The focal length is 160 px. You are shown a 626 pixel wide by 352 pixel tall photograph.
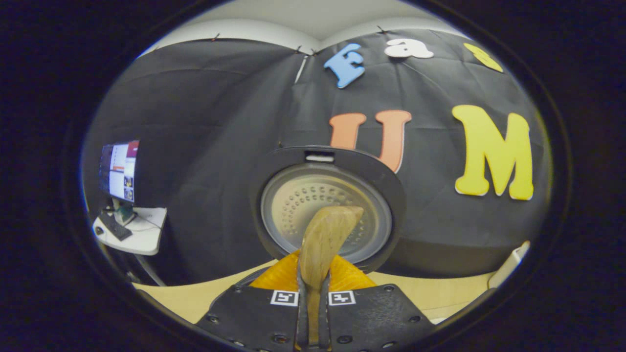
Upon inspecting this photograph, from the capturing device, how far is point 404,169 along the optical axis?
44.3 cm

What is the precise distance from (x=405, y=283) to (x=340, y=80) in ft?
3.23

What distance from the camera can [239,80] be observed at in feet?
1.91

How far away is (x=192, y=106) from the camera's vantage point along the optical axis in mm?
512

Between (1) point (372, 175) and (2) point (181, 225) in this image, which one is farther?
(2) point (181, 225)

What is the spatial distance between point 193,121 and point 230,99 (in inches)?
8.55

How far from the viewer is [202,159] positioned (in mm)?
577

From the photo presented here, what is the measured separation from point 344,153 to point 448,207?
427mm

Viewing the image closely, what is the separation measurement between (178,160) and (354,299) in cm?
80.2

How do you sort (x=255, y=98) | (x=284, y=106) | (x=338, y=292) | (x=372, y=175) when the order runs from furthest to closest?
(x=284, y=106) > (x=255, y=98) > (x=372, y=175) > (x=338, y=292)

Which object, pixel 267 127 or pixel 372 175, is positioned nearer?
pixel 372 175

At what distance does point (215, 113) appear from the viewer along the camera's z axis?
571 mm

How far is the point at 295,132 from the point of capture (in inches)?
28.92

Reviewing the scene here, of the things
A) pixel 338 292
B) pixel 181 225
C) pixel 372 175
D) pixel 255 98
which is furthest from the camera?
pixel 255 98

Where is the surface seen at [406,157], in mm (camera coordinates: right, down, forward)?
(304, -121, 438)

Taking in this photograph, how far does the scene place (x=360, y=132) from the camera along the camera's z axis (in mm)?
549

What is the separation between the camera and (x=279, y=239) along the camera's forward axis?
22.7 cm

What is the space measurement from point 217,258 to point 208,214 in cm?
27.1

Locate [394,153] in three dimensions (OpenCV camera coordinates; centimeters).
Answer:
(27.6, -13.7, 46.3)

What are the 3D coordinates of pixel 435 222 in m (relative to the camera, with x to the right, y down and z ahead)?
(0.371, 0.106, 0.364)

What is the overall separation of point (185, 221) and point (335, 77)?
3.542ft

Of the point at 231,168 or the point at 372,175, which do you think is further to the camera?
the point at 231,168

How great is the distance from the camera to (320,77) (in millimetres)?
690
